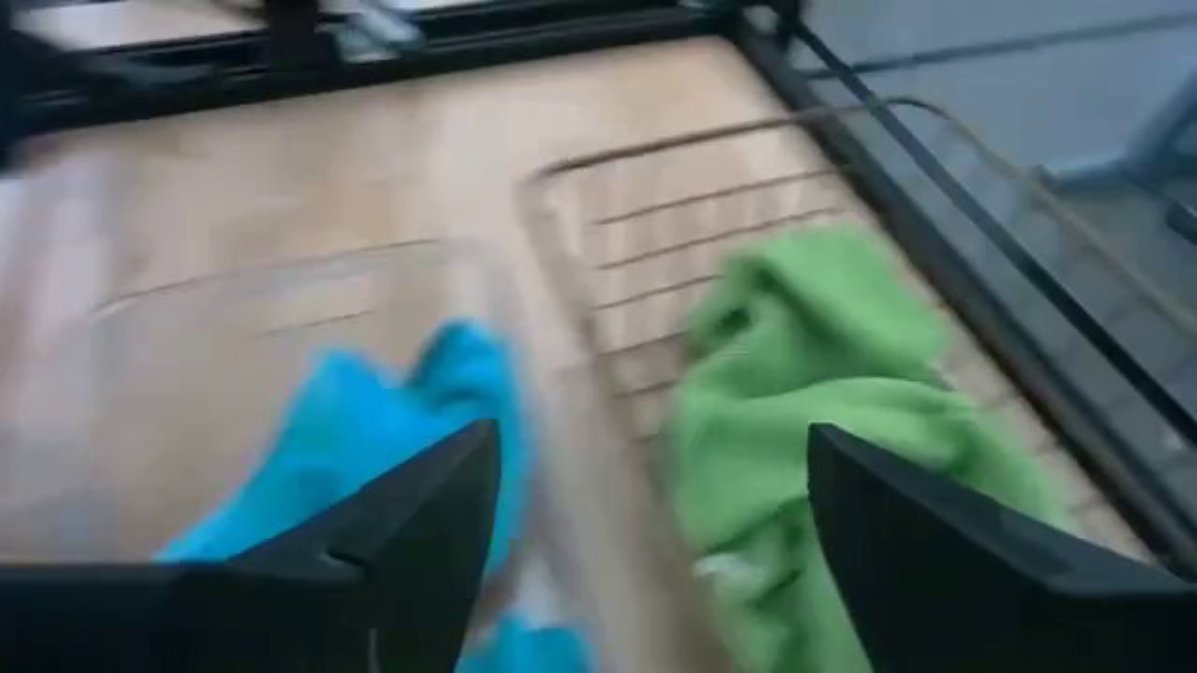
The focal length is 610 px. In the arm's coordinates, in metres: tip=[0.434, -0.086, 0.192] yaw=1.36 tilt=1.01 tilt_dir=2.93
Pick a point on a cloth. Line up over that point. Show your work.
Cloth: at (816, 343)
Spot straight below the gripper: (626, 650)
Error right in the picture ≈ 0.090 m
Error up in the picture ≈ 0.120 m
Picture right, in the arm's axes = (cos(yaw), sin(yaw)) = (cos(1.36), sin(1.36)) = (0.209, 0.978)
Picture up, in the arm's axes = (-sin(yaw), cos(yaw)) = (-0.978, 0.209)
Move = error right × picture right + error up × picture up = 0.090 × (0.209, 0.978) + 0.120 × (-0.978, 0.209) = (-0.099, 0.113) m
Target = tip + move = (0.434, -0.086) + (-0.099, 0.113) = (0.335, 0.027) m
Distance to move = √((-0.099)² + 0.113²) = 0.150 m
Lined up before the move (within 0.02 m)? 0.150 ≥ 0.02, so no
